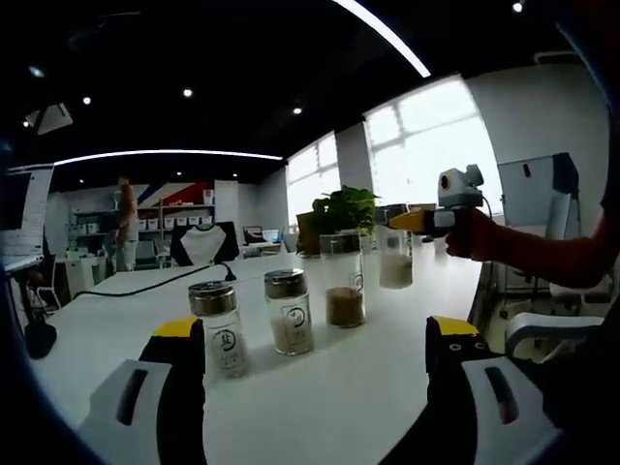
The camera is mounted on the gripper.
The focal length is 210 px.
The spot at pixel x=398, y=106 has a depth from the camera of 2.31 m.
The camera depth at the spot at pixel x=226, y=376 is 0.14 m.
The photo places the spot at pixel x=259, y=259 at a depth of 1.19 m.
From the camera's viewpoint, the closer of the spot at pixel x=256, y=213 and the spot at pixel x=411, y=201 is the spot at pixel x=411, y=201.
